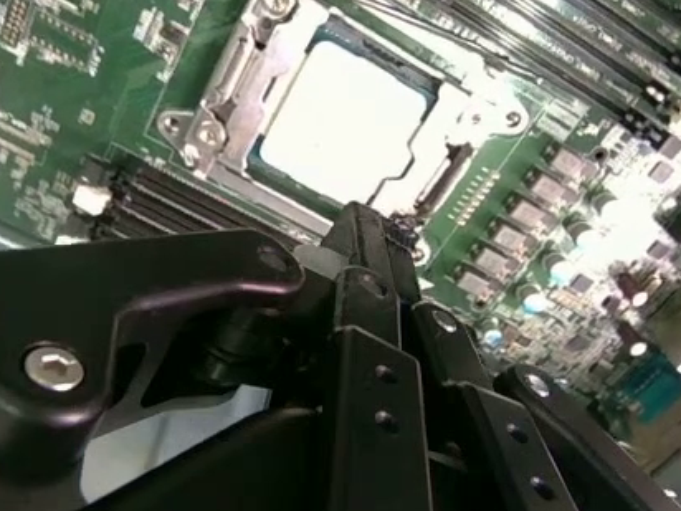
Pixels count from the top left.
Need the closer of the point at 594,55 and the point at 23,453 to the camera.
the point at 23,453
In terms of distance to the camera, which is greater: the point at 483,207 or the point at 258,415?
the point at 483,207
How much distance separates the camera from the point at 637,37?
7.8 inches
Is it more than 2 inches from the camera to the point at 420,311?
yes
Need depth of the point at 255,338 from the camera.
4.2 inches
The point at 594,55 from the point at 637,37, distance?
0.5 inches
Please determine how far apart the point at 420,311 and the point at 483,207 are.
4.3 inches
